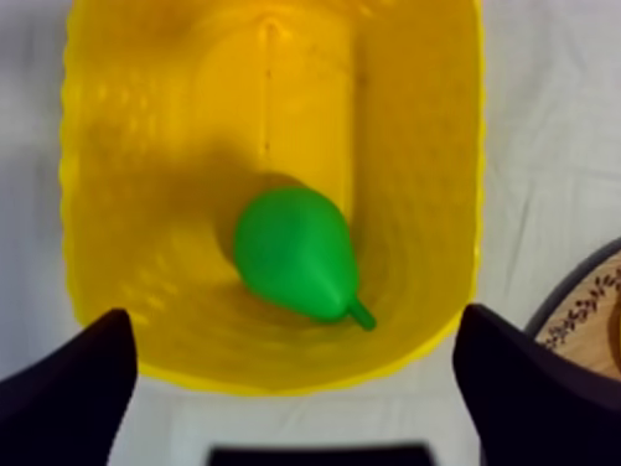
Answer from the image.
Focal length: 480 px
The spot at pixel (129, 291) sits 9.0in from the camera.
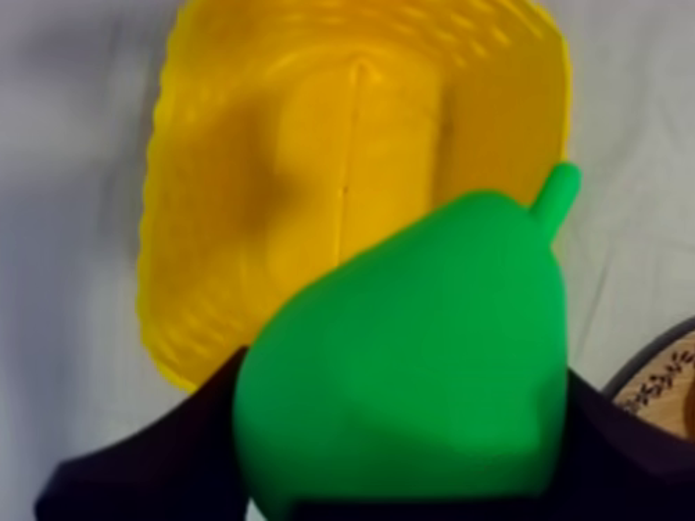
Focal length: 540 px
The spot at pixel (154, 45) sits 12.7in from the camera.
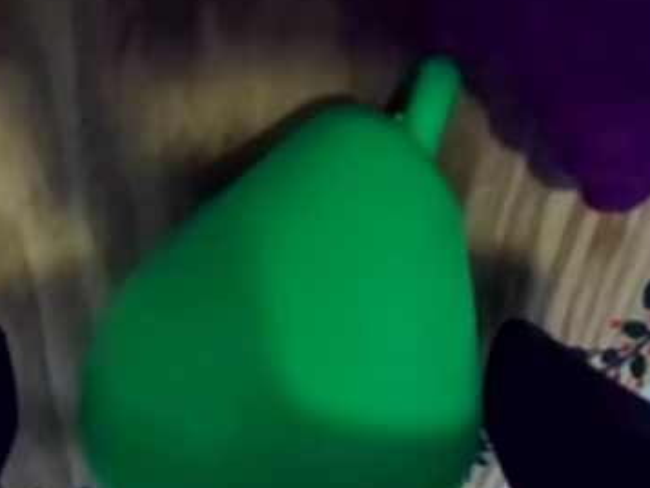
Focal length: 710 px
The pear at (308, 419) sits 3.9in from the camera.
